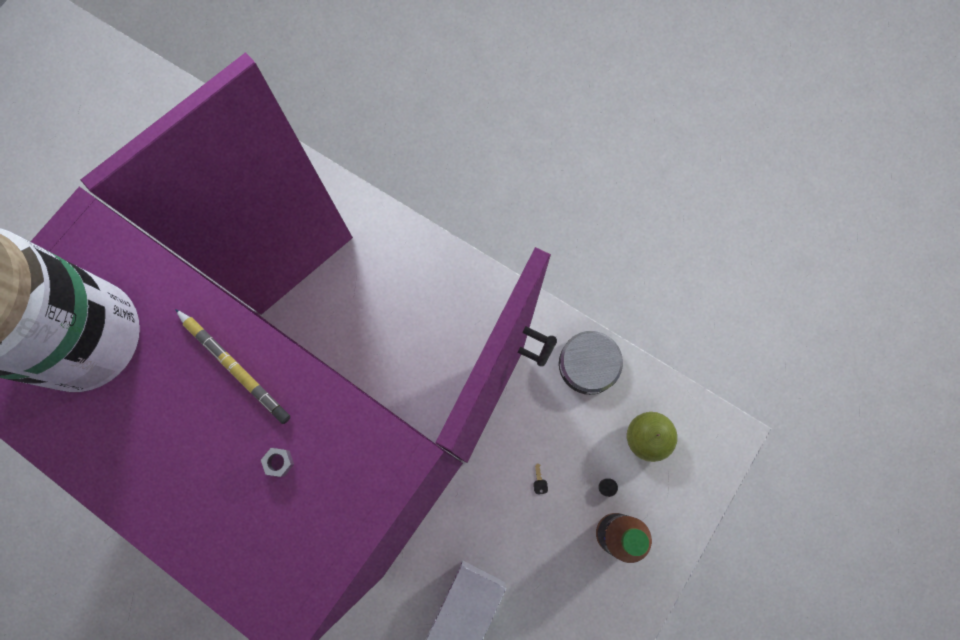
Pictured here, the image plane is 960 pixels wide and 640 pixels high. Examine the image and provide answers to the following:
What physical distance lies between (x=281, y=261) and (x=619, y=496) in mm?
548

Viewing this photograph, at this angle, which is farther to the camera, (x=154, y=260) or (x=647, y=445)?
(x=647, y=445)

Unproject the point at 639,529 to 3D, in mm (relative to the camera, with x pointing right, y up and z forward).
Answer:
(189, -249, 842)

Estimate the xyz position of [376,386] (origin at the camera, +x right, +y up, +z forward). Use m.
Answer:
(-0.145, -0.093, 0.993)

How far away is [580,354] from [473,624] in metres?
0.37

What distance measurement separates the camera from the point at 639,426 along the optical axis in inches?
36.46

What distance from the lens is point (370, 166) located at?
6.697 ft

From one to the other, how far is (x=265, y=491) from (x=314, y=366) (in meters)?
0.10

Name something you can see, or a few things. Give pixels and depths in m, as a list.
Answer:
- bottle (624, 537): 0.822 m
- key (540, 482): 0.960 m

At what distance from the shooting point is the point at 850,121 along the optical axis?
2059 millimetres

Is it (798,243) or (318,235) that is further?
(798,243)

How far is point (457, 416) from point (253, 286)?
1.623 ft

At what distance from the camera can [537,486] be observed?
959 millimetres

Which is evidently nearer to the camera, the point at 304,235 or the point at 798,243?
the point at 304,235

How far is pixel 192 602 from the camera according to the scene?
934mm

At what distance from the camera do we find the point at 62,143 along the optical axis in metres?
1.08

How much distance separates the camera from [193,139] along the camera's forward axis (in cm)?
61.7

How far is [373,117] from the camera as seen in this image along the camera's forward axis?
6.806 ft
